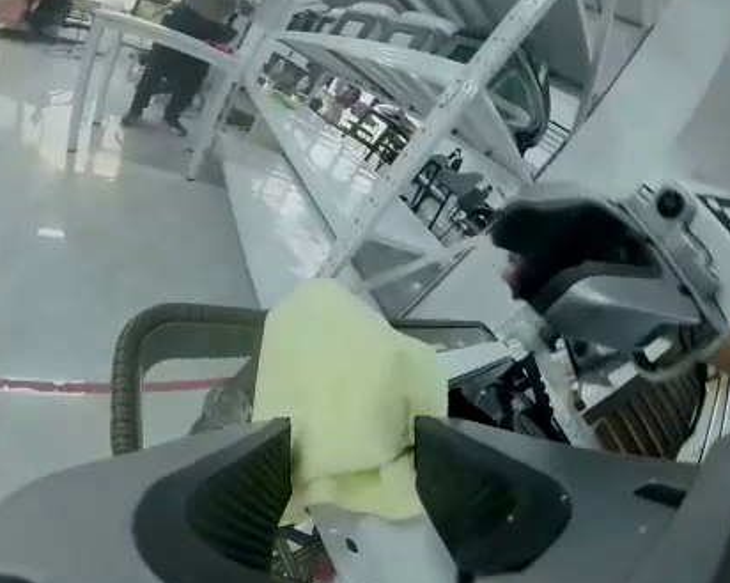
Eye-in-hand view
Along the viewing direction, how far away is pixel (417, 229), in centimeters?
102.7
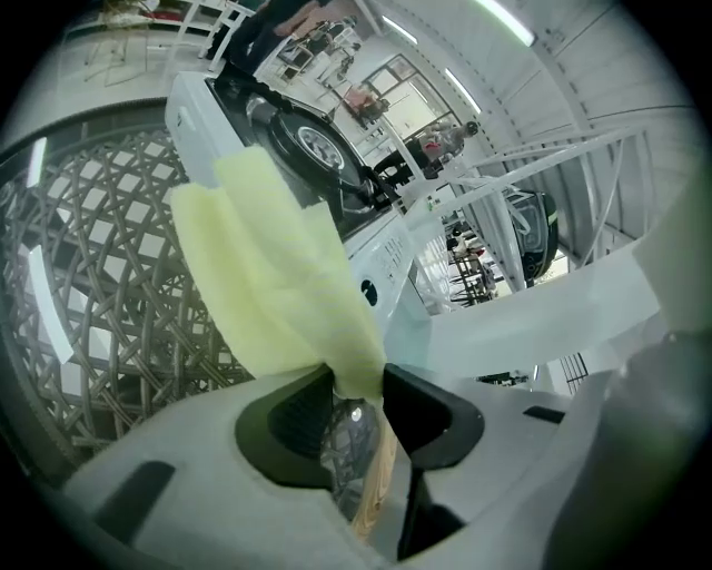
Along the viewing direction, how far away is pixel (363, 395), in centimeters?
9.2
